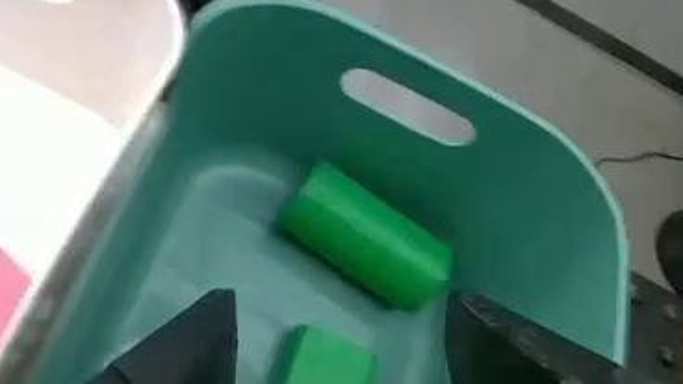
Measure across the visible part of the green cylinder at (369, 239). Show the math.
Physical span ≈ 3.0 cm
Endpoints: (345, 274), (391, 209)
Apparent span = √((391 − 345)² + (274 − 209)²) = 80 px
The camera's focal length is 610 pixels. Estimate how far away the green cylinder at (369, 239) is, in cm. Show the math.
Distance from the camera = focal length × physical span ÷ apparent span = 610 × 3.0 ÷ 80 = 22.9 cm
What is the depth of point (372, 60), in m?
0.189
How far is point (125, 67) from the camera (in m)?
0.194
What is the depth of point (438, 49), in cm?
145.7
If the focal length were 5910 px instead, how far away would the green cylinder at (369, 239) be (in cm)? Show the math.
Distance from the camera = focal length × physical span ÷ apparent span = 5910 × 3.0 ÷ 80 = 221.6 cm
